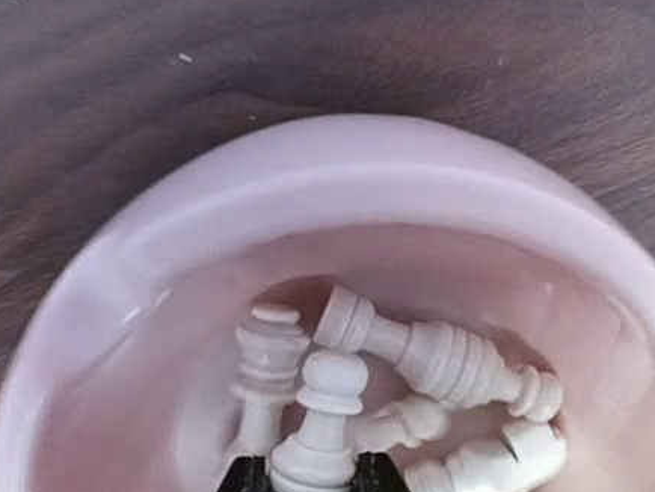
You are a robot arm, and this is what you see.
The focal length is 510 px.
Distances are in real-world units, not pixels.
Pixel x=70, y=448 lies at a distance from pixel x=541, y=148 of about 12.2 cm.
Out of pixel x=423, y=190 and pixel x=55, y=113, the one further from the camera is pixel x=55, y=113.
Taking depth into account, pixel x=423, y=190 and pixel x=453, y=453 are 7.1 cm apart.
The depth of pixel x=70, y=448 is 7.9 cm.
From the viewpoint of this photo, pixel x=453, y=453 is 10.9 cm away.
